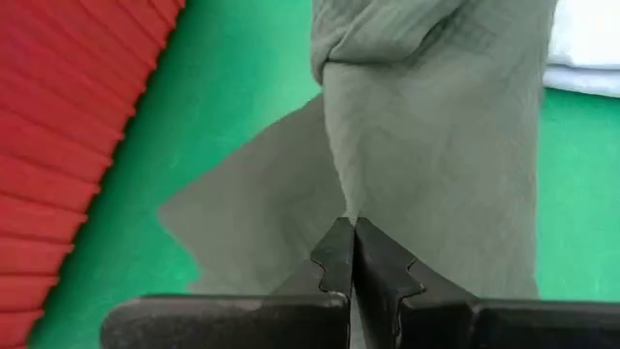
Please identify which of pixel x=302, y=15 and pixel x=185, y=274 is nearest the camera. Answer: pixel x=185, y=274
Hey, which is nearer the camera, pixel x=586, y=56 or pixel x=241, y=149? Answer: pixel x=586, y=56
How far is pixel x=302, y=15 from pixel x=204, y=147 in inches? Number only. Answer: 7.6
Measure the straight-line distance from pixel x=402, y=334 to pixel x=185, y=274. (in inches) Number only. Answer: 11.2
